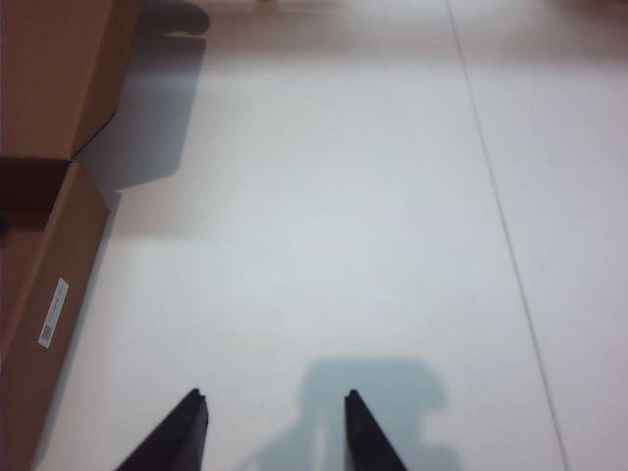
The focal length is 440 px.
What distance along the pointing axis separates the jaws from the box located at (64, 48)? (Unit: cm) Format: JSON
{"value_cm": 30.1}
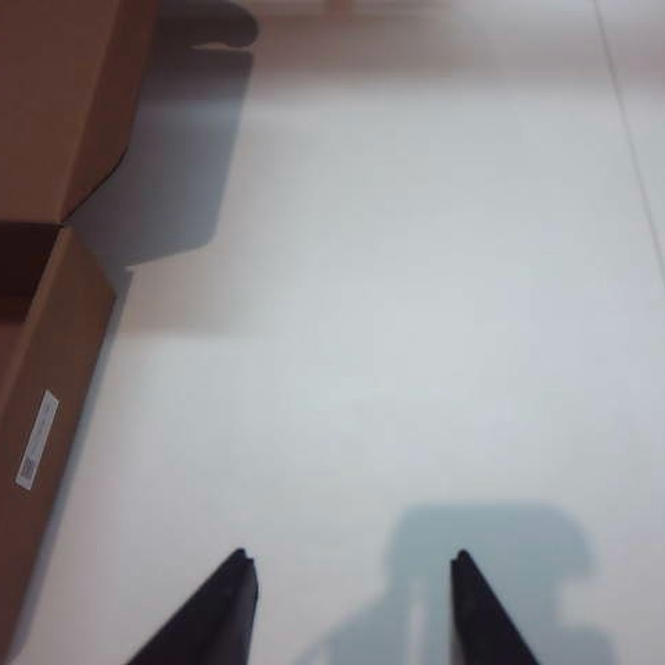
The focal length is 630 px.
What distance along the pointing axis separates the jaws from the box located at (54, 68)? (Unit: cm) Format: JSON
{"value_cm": 29.9}
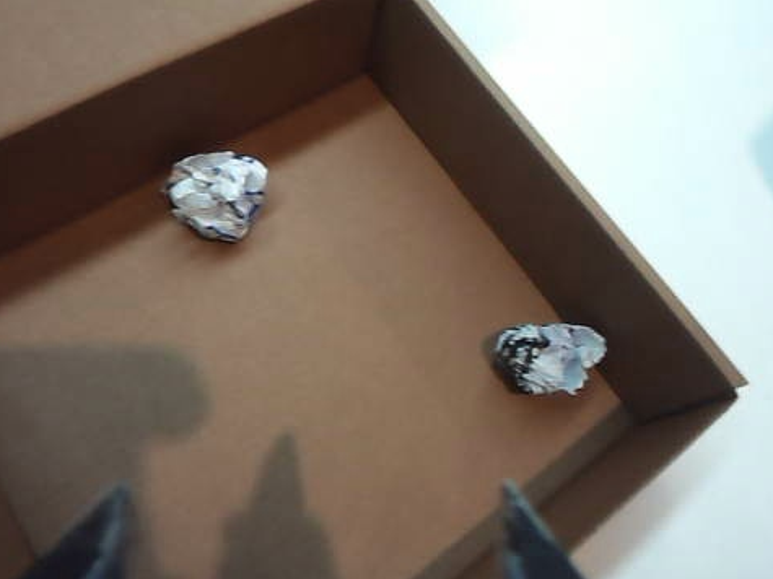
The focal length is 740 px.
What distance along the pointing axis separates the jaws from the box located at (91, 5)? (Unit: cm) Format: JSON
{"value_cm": 17.7}
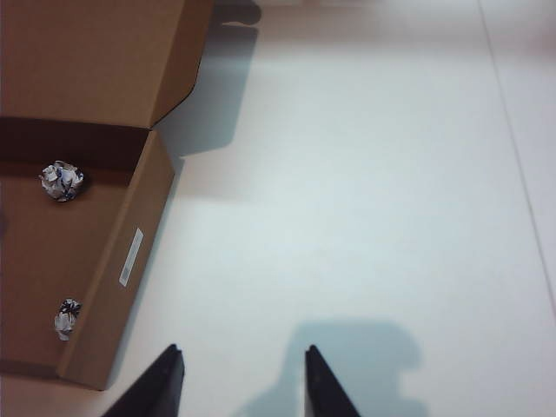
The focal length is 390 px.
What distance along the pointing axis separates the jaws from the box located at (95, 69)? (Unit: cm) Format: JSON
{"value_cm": 28.9}
